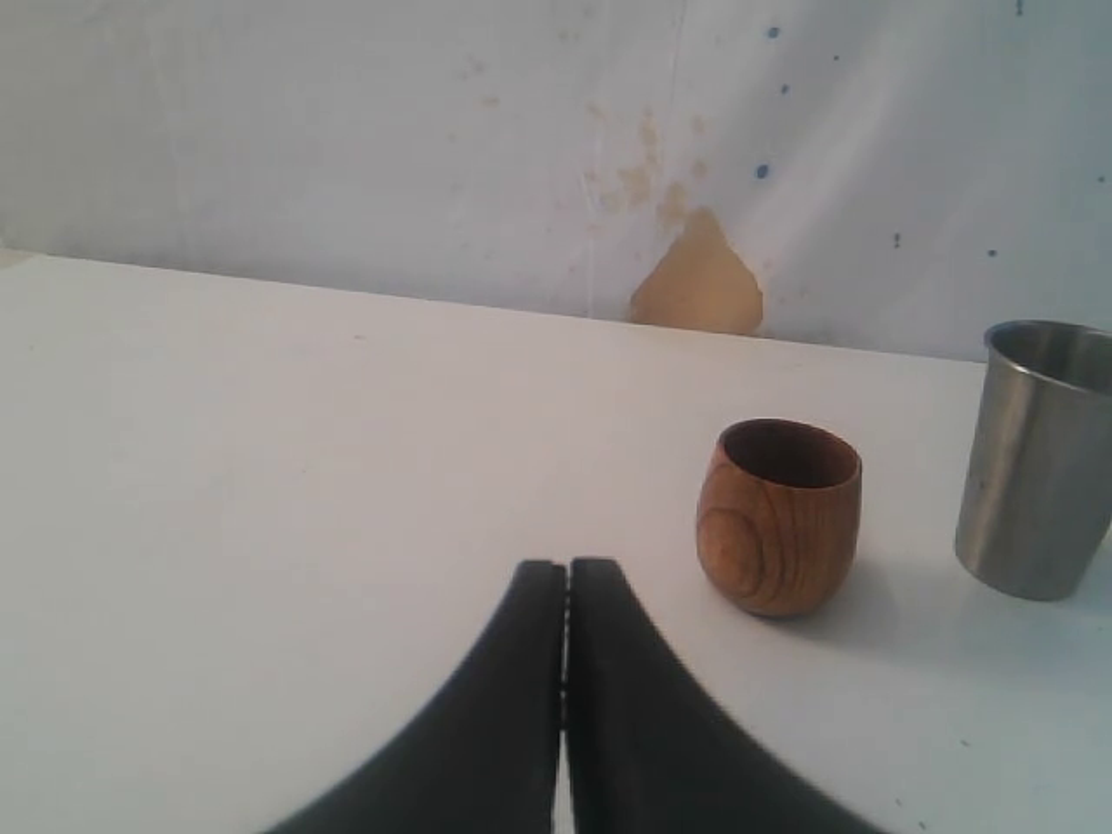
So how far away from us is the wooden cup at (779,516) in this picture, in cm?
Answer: 30.7 cm.
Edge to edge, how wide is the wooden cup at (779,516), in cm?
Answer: 6.0 cm.
